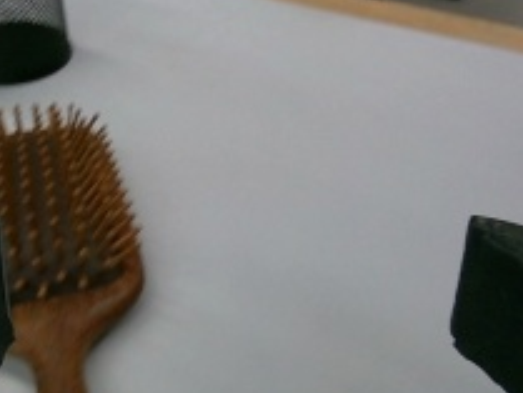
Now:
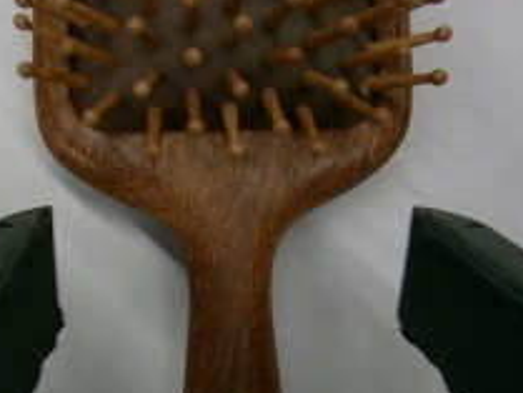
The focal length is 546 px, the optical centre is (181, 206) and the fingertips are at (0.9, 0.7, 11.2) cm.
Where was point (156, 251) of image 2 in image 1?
[15, 383]
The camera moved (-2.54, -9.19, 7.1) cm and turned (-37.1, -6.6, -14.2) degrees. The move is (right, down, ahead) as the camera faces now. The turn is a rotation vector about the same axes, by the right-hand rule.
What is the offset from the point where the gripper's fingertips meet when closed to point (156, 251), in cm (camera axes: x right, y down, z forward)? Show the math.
Match in image 1: (15, 383)
Lens distortion: small
Without the rotation = (15, 383) rotated by (37.1, 6.6, 14.2) degrees = (87, -20)
Shift in y = -20 - 251 = -271 px
Pixels from centre = -20 - 206 = -226 px
Depth = (focal length · move down - pixels from centre · move ahead) / shift = (546 · (-9.19) - (-226) · 7.1) / (-271) = (-5017.74 - (-1604.6)) / (-271) = -3413.14 / (-271) = 12.6 cm
Right of the camera = (x - centre x) · depth / focal length = (156 - 181) · 12.6 / 546 = -0.6 cm
Down from the camera = (y - centre y) · depth / focal length = (251 - 206) · 12.6 / 546 = 1.0 cm
From the fingertips = (right, down, depth) - fingertips = (-0.6, 1.0, 12.6) - (0.9, 0.7, 11.2) = (-1.5, 0.3, 1.4) cm
Between the fingers? maybe
